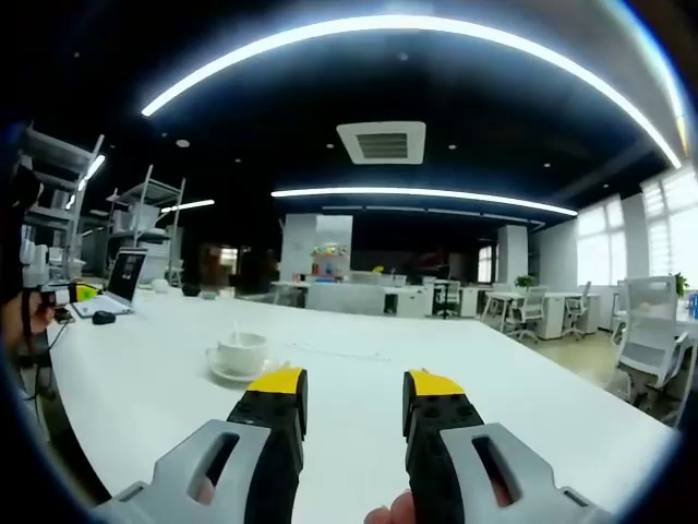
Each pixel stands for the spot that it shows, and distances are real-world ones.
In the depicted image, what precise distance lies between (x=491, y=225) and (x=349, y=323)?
5.985 meters

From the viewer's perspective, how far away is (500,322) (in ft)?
12.449

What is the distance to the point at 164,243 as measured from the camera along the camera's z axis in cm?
210.0

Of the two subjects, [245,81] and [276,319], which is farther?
[245,81]

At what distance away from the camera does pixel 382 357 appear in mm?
557

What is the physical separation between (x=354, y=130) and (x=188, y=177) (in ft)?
11.477

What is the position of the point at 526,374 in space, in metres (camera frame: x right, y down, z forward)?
(0.390, 0.252, 0.369)

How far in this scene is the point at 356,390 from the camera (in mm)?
373

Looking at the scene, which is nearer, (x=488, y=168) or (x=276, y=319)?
(x=276, y=319)

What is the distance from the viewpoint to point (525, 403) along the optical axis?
260 mm

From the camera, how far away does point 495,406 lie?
276mm

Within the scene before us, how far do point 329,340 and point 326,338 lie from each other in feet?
0.044

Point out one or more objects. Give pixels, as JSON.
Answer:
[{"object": "laptop", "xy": [122, 282]}, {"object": "white chair", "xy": [649, 338]}]

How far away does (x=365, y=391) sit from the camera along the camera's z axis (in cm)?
37.2

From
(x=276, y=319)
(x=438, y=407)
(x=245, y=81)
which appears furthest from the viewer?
(x=245, y=81)

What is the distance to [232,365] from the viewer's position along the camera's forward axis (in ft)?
1.124

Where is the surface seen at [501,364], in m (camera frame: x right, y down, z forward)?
(0.373, 0.255, 0.458)

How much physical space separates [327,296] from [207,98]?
8.028 feet
